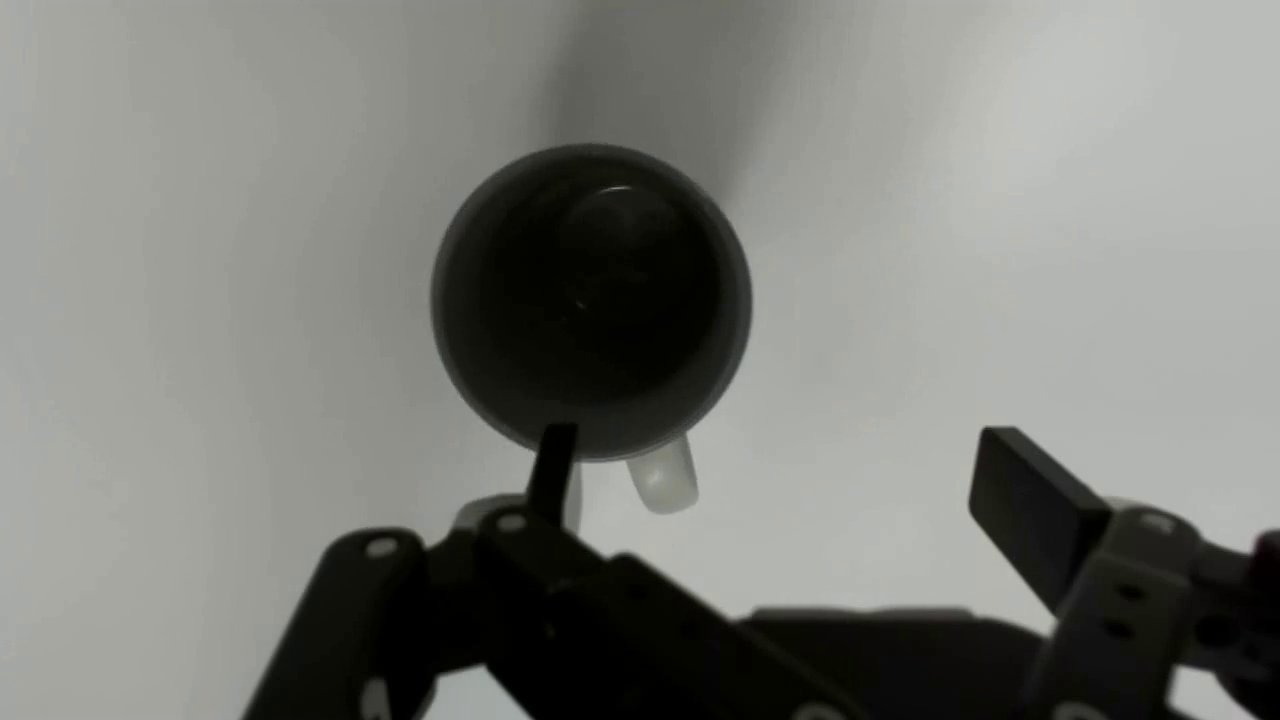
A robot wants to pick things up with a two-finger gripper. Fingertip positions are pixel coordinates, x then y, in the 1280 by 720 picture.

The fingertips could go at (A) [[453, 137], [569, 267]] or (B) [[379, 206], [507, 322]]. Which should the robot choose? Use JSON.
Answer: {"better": "A", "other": "finger_hits_object"}

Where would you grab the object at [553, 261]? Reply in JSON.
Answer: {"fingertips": [[544, 430], [774, 247]]}

